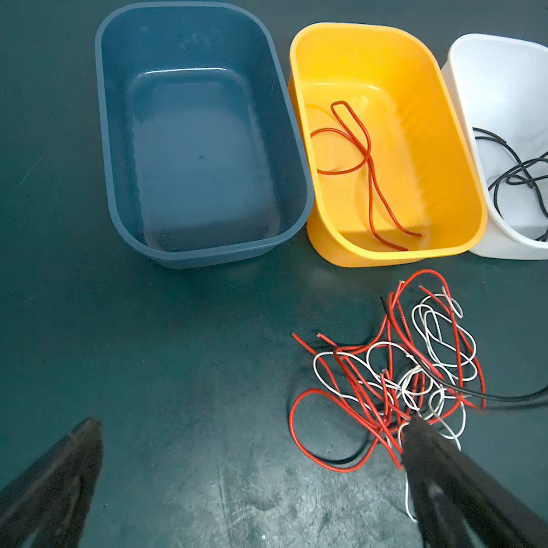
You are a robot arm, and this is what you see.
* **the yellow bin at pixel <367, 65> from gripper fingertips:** 0.40 metres
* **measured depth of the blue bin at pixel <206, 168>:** 0.32 metres
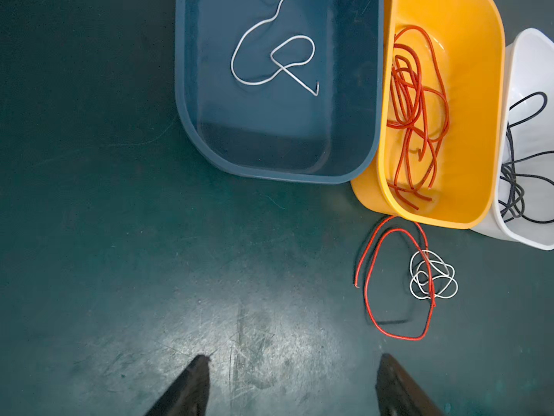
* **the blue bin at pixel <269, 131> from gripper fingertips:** 0.21 metres
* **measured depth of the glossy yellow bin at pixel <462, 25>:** 0.30 metres
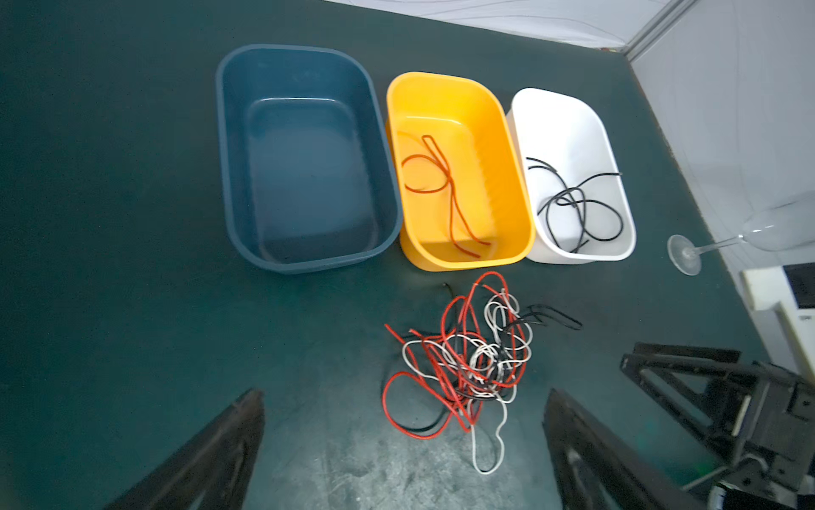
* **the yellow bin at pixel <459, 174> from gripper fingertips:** 0.36 metres
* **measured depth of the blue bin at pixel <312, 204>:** 0.34 metres
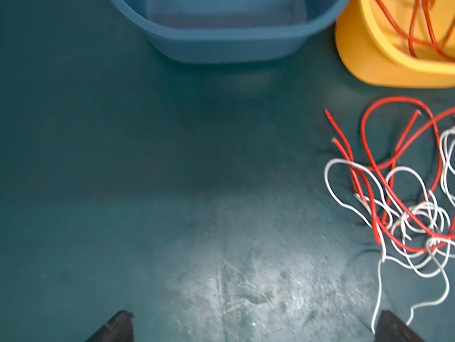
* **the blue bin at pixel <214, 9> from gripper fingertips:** 0.23 metres
